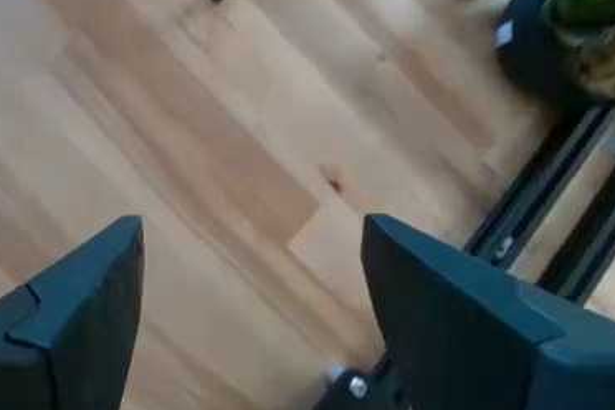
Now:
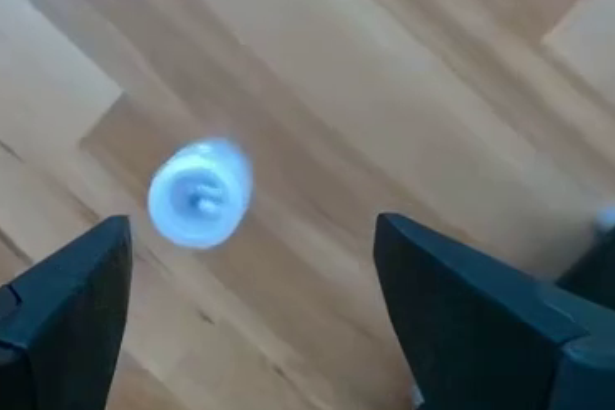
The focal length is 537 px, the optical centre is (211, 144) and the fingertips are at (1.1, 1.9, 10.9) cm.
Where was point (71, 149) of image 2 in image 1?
out of view
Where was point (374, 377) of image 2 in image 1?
out of view
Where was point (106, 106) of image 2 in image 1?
out of view
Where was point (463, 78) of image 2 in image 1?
[238, 274]
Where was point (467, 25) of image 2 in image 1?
[241, 236]
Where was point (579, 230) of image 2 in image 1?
[315, 383]
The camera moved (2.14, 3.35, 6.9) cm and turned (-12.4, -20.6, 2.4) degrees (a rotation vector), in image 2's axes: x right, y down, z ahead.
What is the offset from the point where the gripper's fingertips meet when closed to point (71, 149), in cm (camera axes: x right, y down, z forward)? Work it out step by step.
Same point in image 1: out of view, so can't triangulate
Estimated depth ≈ 24.6 cm
Right of the camera = (x - centre x) * depth / focal length = (71 - 211) * 24.6 / 537 = -6.4 cm
Down from the camera = (y - centre y) * depth / focal length = (149 - 144) * 24.6 / 537 = 0.2 cm
From the fingertips = (right, down, depth) - fingertips = (-6.4, 0.2, 24.6) - (1.1, 1.9, 10.9) = (-7.5, -1.7, 13.7) cm
Between the fingers? no
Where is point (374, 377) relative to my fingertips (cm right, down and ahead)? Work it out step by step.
Same point in image 1: out of view, so can't triangulate
Estimated depth ≈ 24.3 cm
Right of the camera = (x - centre x) * depth / focal length = (374 - 211) * 24.3 / 537 = 7.4 cm
Down from the camera = (y - centre y) * depth / focal length = (377 - 144) * 24.3 / 537 = 10.5 cm
From the fingertips = (right, down, depth) - fingertips = (7.4, 10.5, 24.3) - (1.1, 1.9, 10.9) = (6.3, 8.6, 13.4) cm
Between the fingers? no
